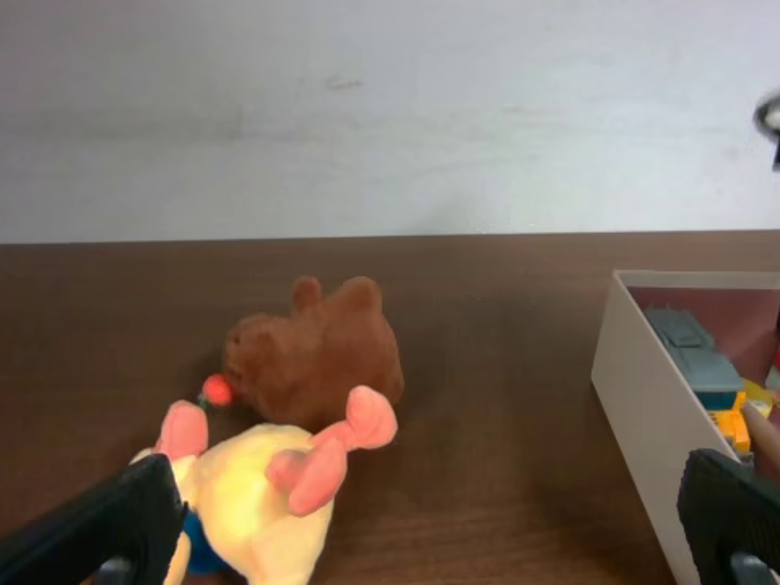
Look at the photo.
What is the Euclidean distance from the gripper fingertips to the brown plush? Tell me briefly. 24.1 cm away.
